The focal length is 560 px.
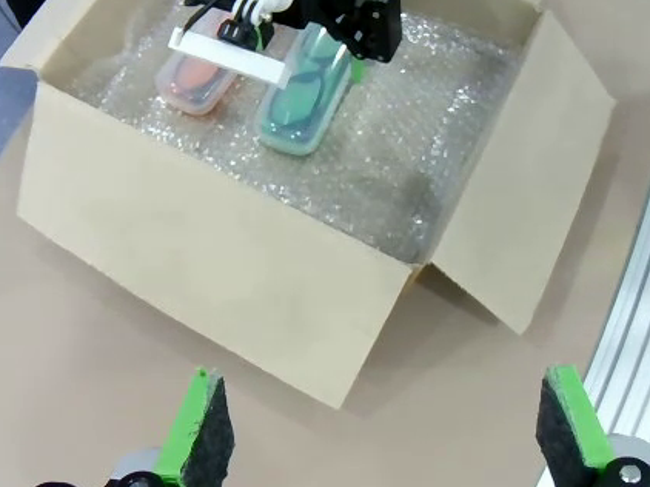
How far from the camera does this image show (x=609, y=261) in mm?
463

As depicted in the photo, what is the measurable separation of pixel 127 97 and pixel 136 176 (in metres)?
0.138

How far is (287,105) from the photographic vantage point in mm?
481

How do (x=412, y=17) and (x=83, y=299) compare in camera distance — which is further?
(x=412, y=17)

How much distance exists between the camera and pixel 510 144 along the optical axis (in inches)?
15.27

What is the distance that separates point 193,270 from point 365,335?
0.454ft

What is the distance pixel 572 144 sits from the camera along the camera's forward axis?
42.6 cm

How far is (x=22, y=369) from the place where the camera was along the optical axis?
456 millimetres

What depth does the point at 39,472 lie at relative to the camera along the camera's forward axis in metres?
0.432

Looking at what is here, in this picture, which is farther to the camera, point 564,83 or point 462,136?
point 462,136

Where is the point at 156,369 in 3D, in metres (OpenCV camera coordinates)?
(-0.144, 0.107, 0.453)

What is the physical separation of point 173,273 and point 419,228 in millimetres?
202

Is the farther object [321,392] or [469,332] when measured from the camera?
[469,332]

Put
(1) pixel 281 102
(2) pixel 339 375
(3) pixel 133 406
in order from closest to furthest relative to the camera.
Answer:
(2) pixel 339 375, (3) pixel 133 406, (1) pixel 281 102

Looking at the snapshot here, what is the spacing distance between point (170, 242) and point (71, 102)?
0.141 meters

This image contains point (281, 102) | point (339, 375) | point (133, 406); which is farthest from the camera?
point (281, 102)

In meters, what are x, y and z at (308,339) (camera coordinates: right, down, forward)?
(-0.012, 0.070, 0.402)

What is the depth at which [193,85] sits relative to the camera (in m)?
0.486

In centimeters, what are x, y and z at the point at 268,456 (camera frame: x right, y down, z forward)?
(-4.7, 17.4, 43.3)

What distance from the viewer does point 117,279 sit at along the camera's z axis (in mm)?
442

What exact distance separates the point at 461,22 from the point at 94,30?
343mm

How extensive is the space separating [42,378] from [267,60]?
34.1cm

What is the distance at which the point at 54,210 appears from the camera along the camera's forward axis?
0.445m
